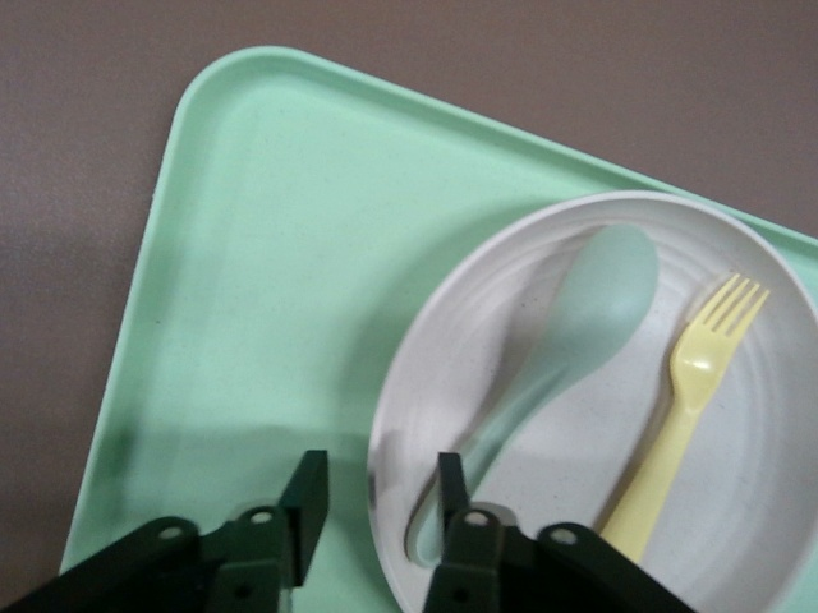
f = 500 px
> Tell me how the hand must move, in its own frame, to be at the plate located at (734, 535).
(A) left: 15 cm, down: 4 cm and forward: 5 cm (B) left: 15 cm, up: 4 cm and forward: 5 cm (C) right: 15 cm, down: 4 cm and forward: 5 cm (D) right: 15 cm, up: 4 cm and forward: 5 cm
(C)
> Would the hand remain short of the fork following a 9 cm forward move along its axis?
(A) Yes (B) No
(B)
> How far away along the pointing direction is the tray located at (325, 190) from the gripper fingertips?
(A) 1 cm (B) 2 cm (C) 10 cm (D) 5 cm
(B)
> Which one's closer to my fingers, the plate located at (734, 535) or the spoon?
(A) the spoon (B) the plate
(A)
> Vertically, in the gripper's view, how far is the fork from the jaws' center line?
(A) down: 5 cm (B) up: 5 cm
(B)
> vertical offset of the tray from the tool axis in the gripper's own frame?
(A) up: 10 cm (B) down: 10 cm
(A)
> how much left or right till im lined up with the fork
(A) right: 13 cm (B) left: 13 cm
(A)
